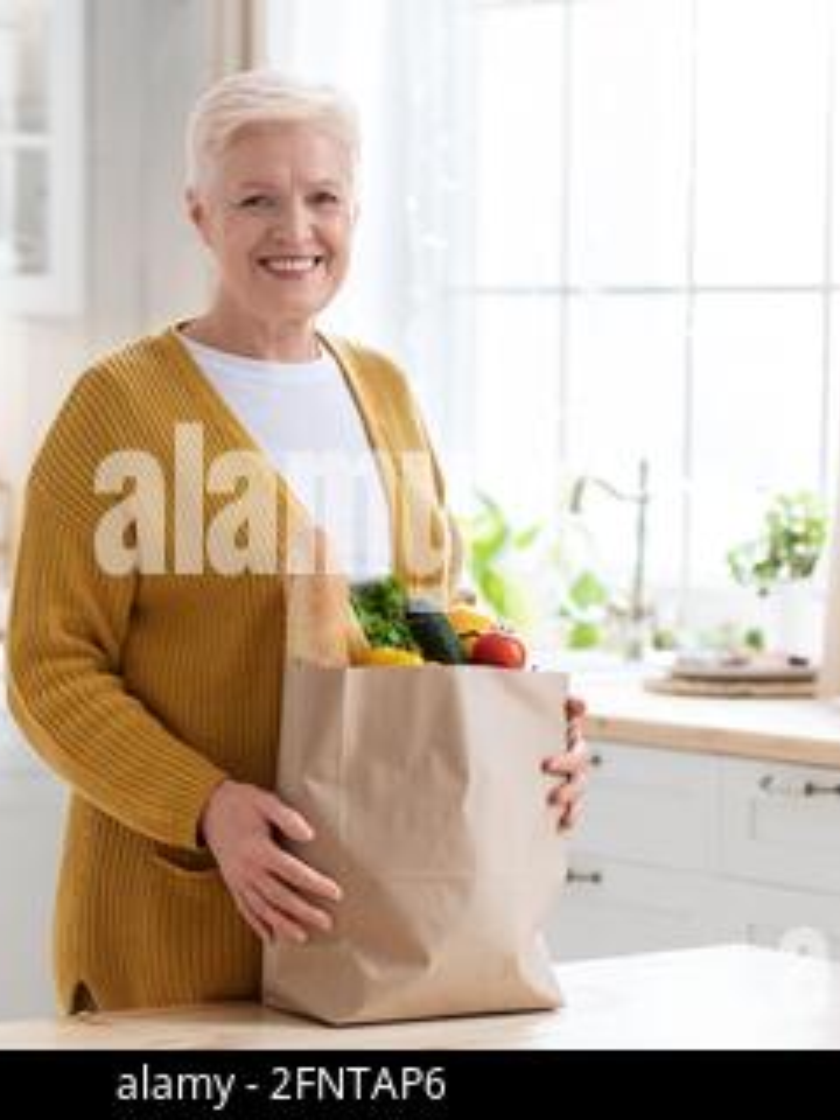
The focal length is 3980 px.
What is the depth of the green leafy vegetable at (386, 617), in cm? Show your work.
Edge pixels: (376, 578), (386, 647)
Real size ≈ 5.2 cm
Size in pixels = √((386 − 376)² + (647 − 578)²) = 70 px
Distance = focal length × real size ÷ size in pixels = 3980 × 5.2 ÷ 70 = 295.7 cm
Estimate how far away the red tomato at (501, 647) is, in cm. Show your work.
Edge pixels: (468, 647), (528, 654)
Real size ≈ 4.4 cm
Size in pixels = √((528 − 468)² + (654 − 647)²) = 60 px
Distance = focal length × real size ÷ size in pixels = 3980 × 4.4 ÷ 60 = 291.9 cm
